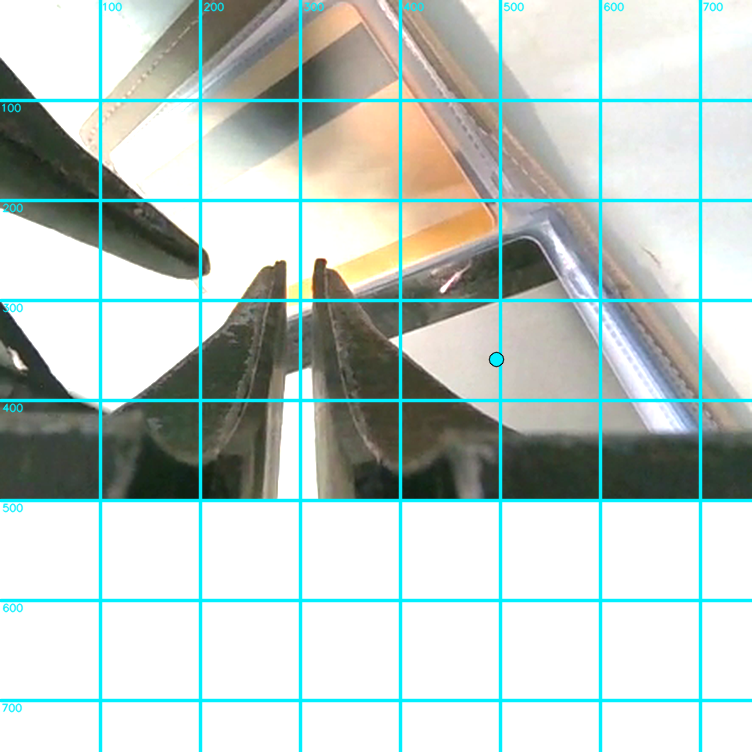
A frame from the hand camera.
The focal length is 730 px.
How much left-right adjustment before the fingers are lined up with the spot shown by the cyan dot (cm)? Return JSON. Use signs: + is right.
{"right_cm": 4.6}
